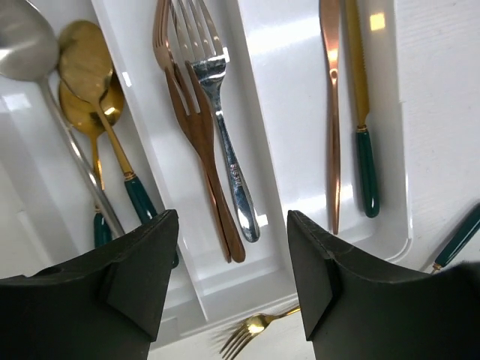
1. If the image were flipped left-to-right, on which side of the silver fork at pixel [208, 61] would the silver spoon at pixel [28, 45] be, left or right?
right
2. If the two vertical halves of the frame changed places, would the gold spoon at pixel [80, 114] be found to the left of the centre line?
no
3. Scanning this image left to right, as in English, would you reach the gold spoon at pixel [80, 114] before or after the centre?
before
4. With pixel rows counted downward from the top edge, which has the larger row number, the silver fork at pixel [208, 61] or the gold fork at pixel [252, 326]?
the gold fork
5. If someone pokes the left side of the green handle at pixel [370, 195] from the camera's perspective, does it slide farther or closer with respect to the silver spoon at pixel [28, 45]?
farther
6. To move the green handle at pixel [370, 195] away from the middle of the image, do I slide it left or right?
right
